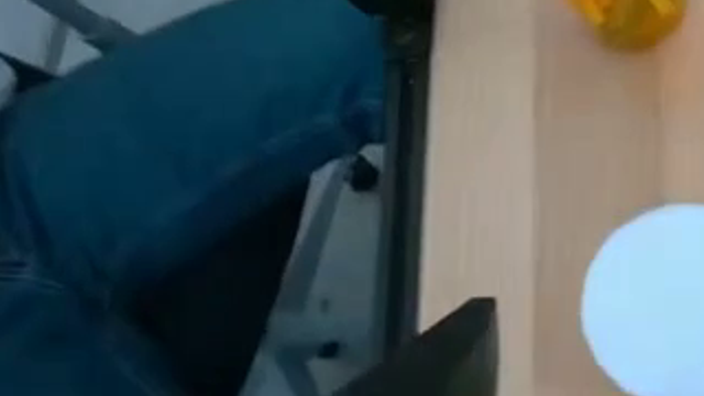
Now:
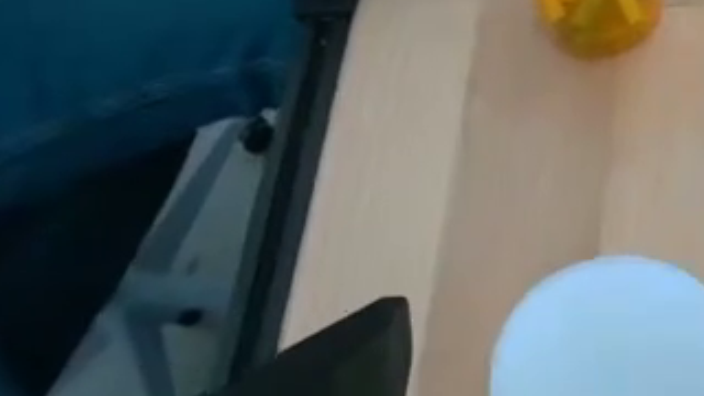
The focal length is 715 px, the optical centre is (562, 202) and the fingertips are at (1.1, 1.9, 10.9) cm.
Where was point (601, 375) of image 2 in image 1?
[666, 298]
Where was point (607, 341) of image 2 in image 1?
[666, 272]
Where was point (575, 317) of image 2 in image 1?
[639, 258]
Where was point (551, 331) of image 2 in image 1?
[622, 272]
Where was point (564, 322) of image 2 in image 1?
[631, 264]
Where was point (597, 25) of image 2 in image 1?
[633, 23]
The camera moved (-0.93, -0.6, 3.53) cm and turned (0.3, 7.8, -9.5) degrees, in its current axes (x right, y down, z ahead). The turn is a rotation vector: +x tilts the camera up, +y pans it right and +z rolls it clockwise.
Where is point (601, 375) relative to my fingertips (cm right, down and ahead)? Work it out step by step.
Match in image 1: (666, 298)
Lens distortion: small
Corrected for the turn = (666, 298) rotated by (-0.3, -7.8, 9.5) degrees = (551, 309)
Parallax in y = 309 - 375 = -66 px
Pixels from centre = 309 - 202 = 107 px
Depth = (focal length * move down - pixels from centre * move ahead) / parallax = (715 * (-0.6) - 107 * 3.53) / (-66) = (-429 - 377.71) / (-66) = -806.71 / (-66) = 12.2 cm
Right of the camera = (x - centre x) * depth / focal length = (601 - 562) * 12.2 / 715 = 0.7 cm
Down from the camera = (y - centre y) * depth / focal length = (375 - 202) * 12.2 / 715 = 3.0 cm
Offset = (right, down, depth) - fingertips = (0.7, 3.0, 12.2) - (1.1, 1.9, 10.9) = (-0.4, 1.1, 1.3) cm
Between the fingers? maybe
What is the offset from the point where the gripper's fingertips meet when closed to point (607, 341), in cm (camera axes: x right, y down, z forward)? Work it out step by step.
Match in image 1: (666, 272)
Lens distortion: small
Corrected for the turn = (666, 272) rotated by (-0.3, -7.8, 9.5) degrees = (555, 283)
Parallax in y = 283 - 341 = -58 px
Pixels from centre = 283 - 202 = 81 px
Depth = (focal length * move down - pixels from centre * move ahead) / parallax = (715 * (-0.6) - 81 * 3.53) / (-58) = (-429 - 285.93) / (-58) = -714.93 / (-58) = 12.3 cm
Right of the camera = (x - centre x) * depth / focal length = (607 - 562) * 12.3 / 715 = 0.8 cm
Down from the camera = (y - centre y) * depth / focal length = (341 - 202) * 12.3 / 715 = 2.4 cm
Offset = (right, down, depth) - fingertips = (0.8, 2.4, 12.3) - (1.1, 1.9, 10.9) = (-0.3, 0.5, 1.4) cm
Between the fingers? maybe
